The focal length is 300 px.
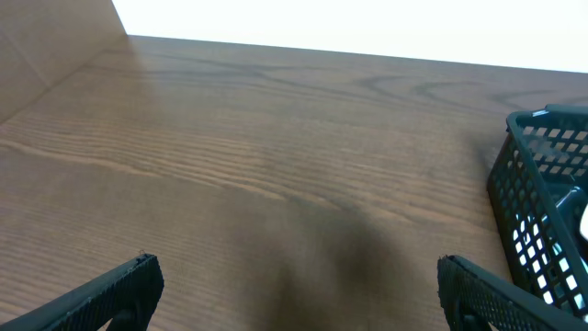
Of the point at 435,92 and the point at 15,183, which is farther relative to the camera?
the point at 435,92

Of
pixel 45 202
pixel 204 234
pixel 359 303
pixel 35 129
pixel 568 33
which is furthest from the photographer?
pixel 568 33

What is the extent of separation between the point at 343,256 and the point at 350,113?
0.726 ft

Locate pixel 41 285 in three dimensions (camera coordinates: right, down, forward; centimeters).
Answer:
(-23.5, 11.0, 27.3)

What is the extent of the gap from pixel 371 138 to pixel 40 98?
526 millimetres

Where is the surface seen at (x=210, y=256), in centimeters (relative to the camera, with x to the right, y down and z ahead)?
(-8.2, 8.7, 28.9)

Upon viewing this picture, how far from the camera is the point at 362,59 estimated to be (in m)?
0.534

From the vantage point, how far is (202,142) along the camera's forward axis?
0.397 m

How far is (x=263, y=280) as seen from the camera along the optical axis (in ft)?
0.890

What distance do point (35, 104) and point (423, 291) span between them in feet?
1.979

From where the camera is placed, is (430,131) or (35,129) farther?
(35,129)

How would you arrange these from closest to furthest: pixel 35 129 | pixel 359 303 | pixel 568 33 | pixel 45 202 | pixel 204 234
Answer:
pixel 359 303 < pixel 204 234 < pixel 45 202 < pixel 35 129 < pixel 568 33

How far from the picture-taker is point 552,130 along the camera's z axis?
0.994ft

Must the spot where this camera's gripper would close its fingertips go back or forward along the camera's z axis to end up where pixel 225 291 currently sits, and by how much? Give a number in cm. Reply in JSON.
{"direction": "forward", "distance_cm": 17.1}

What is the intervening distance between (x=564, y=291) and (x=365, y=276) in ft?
0.459

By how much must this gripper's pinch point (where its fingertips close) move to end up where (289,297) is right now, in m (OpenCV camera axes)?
(-0.004, 0.081, 0.166)

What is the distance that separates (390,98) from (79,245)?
0.434 meters

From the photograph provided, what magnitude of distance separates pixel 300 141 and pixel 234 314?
22.1 centimetres

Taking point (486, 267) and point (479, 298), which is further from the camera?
point (486, 267)

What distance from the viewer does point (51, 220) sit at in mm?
321

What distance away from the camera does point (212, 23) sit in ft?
1.899

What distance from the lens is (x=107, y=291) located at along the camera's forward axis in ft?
0.235

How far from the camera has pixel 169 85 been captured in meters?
0.496

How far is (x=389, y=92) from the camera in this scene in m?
0.464

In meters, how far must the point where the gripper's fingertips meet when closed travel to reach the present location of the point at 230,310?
0.191

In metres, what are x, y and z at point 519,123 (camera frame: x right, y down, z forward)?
(0.220, -0.042, 0.291)

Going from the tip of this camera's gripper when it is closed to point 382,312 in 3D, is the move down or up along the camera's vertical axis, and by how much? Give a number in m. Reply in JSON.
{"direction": "down", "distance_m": 0.089}
